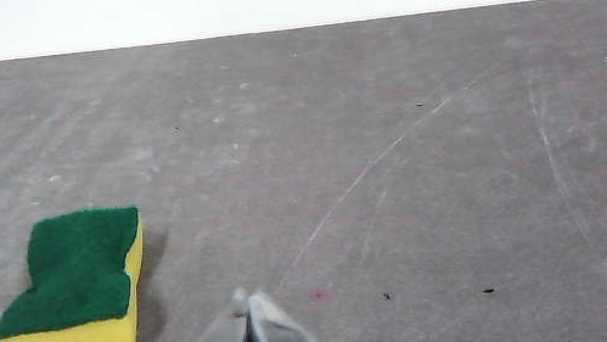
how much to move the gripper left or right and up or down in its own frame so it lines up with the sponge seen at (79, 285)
It's 9.0cm left and 7.4cm down in the gripper's frame.

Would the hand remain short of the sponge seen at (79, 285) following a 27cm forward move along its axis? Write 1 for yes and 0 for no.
0

